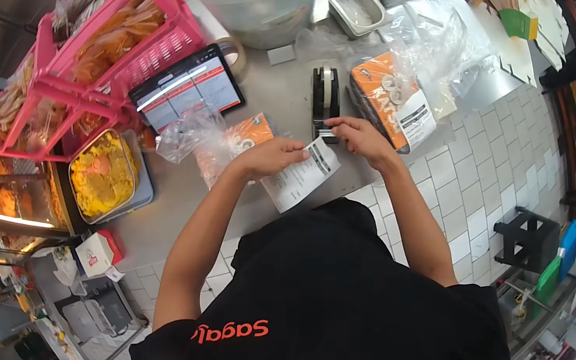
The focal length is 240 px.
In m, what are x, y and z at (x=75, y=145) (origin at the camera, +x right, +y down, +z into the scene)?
(-0.763, -0.100, 0.605)

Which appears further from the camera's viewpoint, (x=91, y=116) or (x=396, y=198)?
(x=91, y=116)

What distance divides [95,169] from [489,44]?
1.224 meters

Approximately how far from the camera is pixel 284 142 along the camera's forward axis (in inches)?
16.70

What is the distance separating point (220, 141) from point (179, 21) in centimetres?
26.4

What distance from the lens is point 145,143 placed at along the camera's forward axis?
22.61 inches

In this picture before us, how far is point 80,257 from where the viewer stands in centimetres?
55.4

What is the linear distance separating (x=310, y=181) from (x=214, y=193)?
0.180 metres

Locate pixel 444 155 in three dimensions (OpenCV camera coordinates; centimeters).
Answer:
(102.6, -13.3, 132.9)

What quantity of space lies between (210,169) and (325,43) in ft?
1.204

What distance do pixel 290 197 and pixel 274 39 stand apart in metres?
0.356

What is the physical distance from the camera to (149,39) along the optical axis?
13.98 inches

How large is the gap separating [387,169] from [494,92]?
569 millimetres

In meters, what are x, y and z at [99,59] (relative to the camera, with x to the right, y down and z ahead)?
(-0.399, -0.242, 0.340)

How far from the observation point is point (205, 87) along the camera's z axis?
1.592ft

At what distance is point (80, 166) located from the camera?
534mm

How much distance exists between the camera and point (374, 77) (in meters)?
0.403

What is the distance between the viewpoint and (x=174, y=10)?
329 millimetres

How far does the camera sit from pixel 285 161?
405 mm
